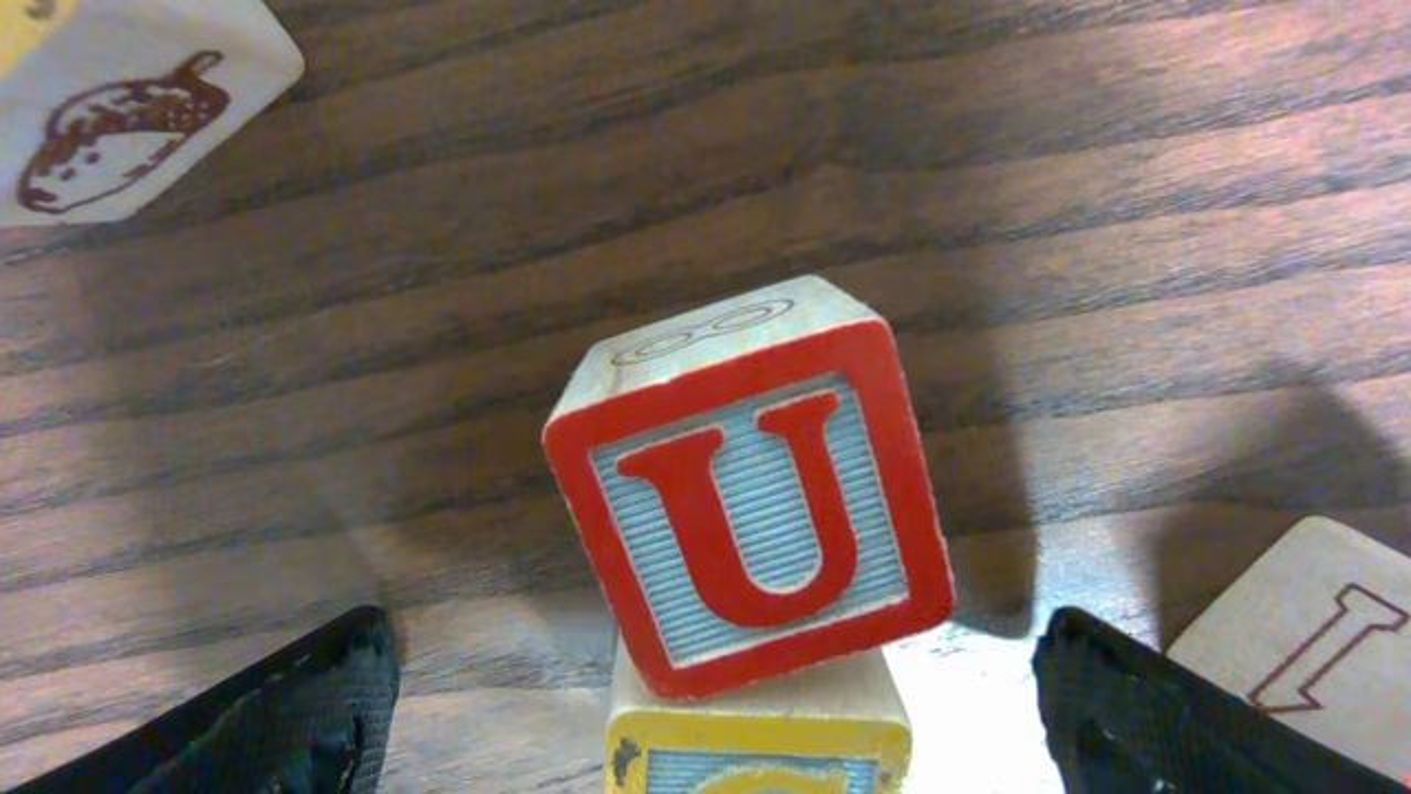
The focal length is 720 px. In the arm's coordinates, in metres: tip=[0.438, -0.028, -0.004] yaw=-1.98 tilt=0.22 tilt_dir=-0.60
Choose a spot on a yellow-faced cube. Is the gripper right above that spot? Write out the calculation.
Yellow-faced cube: at (761, 750)
Where the gripper would land: (702, 634)
Offset right in the picture ≈ 0.004 m
Offset up in the picture ≈ 0.007 m (measured in the arm's xy plane; from this camera angle, the point appears below the landing spot)
Picture right, in the arm's axes = (cos(yaw), sin(yaw)) = (cos(-1.98), sin(-1.98)) = (-0.398, -0.917)
Picture up, in the arm's axes = (-sin(yaw), cos(yaw)) = (0.917, -0.398)
Move = offset right × picture right + offset up × picture up = 0.004 × (-0.398, -0.917) + 0.007 × (0.917, -0.398) = (0.005, -0.006) m
Goal = tip + move = (0.438, -0.028) + (0.005, -0.006) = (0.443, -0.034) m
Distance to move = √(0.005² + (-0.006)²) = 0.008 m
Lined up (within 0.02 m)? 0.008 < 0.02, so yes
